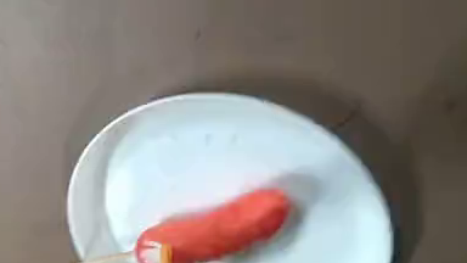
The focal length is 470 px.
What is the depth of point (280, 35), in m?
0.224
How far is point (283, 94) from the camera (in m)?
0.237
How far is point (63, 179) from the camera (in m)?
0.301
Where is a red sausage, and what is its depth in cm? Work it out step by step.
Location: (218, 224)
Edge pixels: (136, 258), (293, 206)
Span in the image = sqrt((293 - 136)^2 + (258 - 206)^2) = 165 px
Real span ≈ 9.2 cm
Distance = focal length * real span / span in the image = 470 * 9.2 / 165 = 26.2 cm
